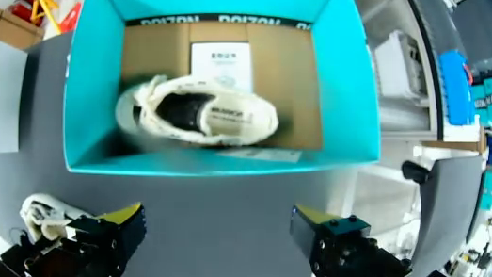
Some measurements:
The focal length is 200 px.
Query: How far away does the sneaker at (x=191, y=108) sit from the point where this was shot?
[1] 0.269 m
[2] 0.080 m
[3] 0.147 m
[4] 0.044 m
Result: [1]
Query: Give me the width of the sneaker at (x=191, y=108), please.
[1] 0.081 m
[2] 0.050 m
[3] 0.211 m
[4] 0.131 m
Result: [1]
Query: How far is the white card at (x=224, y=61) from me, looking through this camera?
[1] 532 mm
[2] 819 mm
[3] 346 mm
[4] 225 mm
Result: [3]
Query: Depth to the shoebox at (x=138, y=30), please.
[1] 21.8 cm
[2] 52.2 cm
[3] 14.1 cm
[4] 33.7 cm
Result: [4]
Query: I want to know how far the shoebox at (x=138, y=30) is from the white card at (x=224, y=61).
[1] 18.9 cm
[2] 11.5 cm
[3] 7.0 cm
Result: [1]
